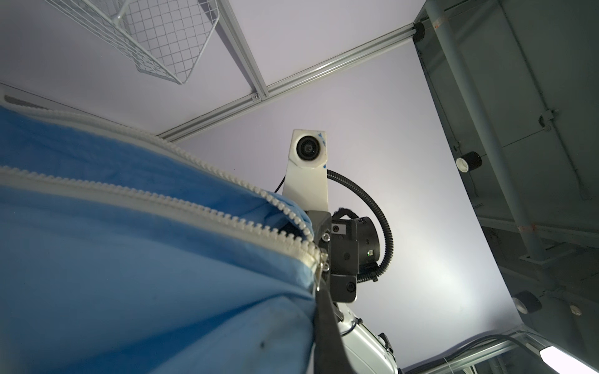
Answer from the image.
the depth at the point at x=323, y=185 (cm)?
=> 15.9
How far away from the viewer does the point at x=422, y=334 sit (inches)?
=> 29.8
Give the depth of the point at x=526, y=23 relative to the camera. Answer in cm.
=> 193.1
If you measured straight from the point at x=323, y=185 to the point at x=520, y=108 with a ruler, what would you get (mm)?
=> 3146
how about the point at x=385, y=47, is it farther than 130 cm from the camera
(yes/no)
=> No.
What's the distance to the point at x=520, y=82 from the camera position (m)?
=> 2.121
